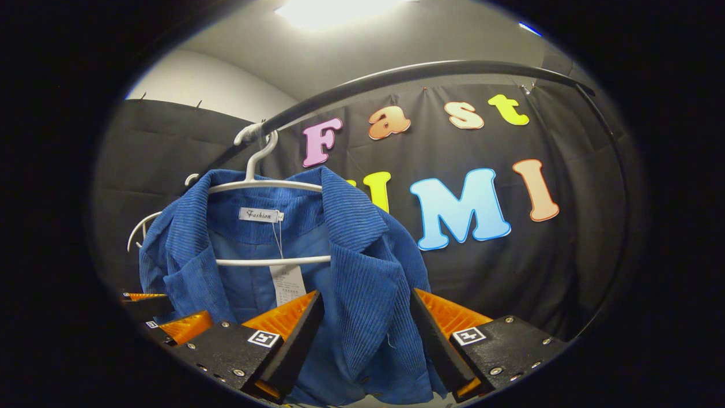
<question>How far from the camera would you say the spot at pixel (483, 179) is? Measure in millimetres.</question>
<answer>629</answer>
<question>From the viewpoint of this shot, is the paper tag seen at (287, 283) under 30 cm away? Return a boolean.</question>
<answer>True</answer>
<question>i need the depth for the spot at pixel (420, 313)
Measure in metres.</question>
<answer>0.109</answer>
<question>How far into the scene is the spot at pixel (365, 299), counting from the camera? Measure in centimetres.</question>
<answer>16.6</answer>
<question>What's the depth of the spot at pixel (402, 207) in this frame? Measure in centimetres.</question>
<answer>76.3</answer>
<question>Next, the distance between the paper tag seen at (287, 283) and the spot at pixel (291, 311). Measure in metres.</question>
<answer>0.107</answer>
